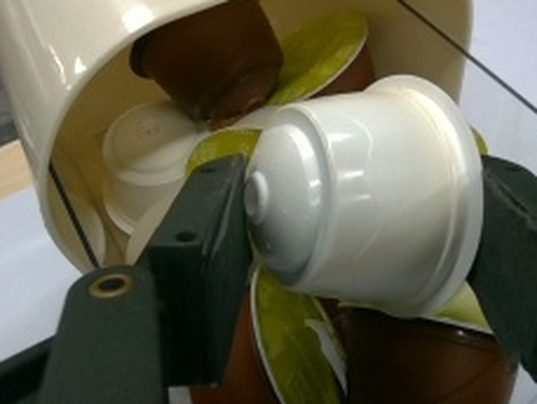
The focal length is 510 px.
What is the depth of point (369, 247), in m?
0.087
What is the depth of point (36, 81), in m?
0.112
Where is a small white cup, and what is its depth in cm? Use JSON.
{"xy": [364, 179], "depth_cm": 8.6}
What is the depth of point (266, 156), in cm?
9.5
